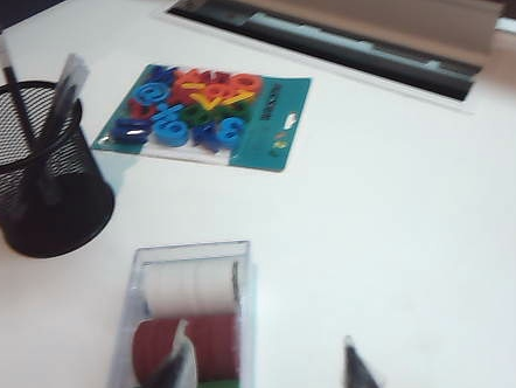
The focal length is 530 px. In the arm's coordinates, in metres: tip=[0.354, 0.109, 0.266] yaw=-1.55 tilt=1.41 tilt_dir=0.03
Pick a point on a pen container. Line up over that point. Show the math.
Pen container: at (44, 192)
Where the gripper would land: below the image
Gap right in the image ≈ -0.180 m
Gap up in the image ≈ 0.199 m
Image right, in the arm's axes = (cos(yaw), sin(yaw)) = (cos(-1.55), sin(-1.55)) = (0.021, -1.000)
Image up, in the arm's axes = (-sin(yaw), cos(yaw)) = (1.000, 0.021)
Move = gap right * image right + gap up * image up = -0.180 * (0.021, -1.000) + 0.199 * (1.000, 0.021) = (0.195, 0.184) m
Target = tip + move = (0.354, 0.109) + (0.195, 0.184) = (0.549, 0.293) m
Distance to move = sqrt(0.195^2 + 0.184^2) = 0.268 m
Already lined up (within 0.02 m)? 0.268 >= 0.02, so no
